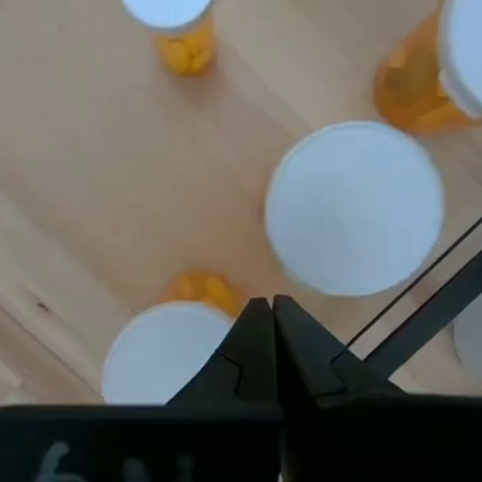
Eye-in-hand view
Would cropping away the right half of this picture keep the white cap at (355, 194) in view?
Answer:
No
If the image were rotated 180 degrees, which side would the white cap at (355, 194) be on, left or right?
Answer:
Left
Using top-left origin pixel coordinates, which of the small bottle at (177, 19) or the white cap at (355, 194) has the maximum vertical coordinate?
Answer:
The white cap
